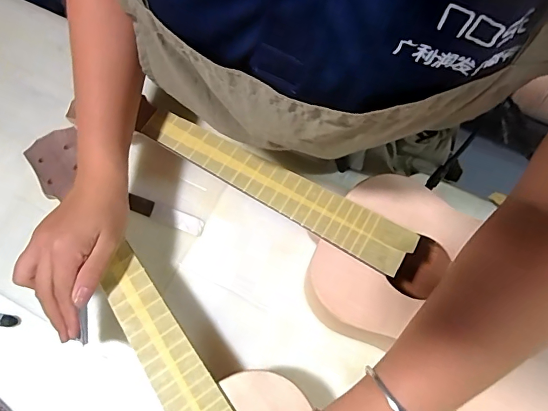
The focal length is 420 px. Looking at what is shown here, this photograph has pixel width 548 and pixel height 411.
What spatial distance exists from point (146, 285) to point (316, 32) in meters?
0.254

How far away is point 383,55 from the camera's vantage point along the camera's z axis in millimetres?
188

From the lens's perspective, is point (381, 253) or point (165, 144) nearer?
point (381, 253)

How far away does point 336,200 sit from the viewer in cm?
38.9

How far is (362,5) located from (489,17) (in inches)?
1.86

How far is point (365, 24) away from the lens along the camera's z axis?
0.181 m

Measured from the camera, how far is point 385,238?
37.5cm

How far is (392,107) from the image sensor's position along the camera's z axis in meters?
0.207

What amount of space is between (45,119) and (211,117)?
30.8 cm

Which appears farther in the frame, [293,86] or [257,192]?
[257,192]

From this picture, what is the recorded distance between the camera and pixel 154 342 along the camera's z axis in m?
0.334

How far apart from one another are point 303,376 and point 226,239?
151 mm

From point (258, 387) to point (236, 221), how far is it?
0.566ft

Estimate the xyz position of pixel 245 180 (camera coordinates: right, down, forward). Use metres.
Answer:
(-0.028, -0.024, 0.397)

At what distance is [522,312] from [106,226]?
0.291 m

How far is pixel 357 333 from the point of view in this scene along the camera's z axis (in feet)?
1.298

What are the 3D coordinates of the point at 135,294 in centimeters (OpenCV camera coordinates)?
(-11.9, 7.6, 35.0)

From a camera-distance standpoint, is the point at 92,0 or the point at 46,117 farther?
the point at 46,117

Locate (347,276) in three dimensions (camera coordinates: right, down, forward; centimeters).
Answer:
(6.2, 6.1, 37.2)

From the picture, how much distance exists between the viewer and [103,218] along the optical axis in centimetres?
33.2

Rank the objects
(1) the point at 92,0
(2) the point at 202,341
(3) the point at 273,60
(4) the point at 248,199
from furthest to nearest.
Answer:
(4) the point at 248,199, (2) the point at 202,341, (1) the point at 92,0, (3) the point at 273,60

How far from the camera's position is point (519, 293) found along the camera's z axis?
0.251 m

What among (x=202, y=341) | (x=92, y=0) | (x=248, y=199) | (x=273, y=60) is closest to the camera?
(x=273, y=60)
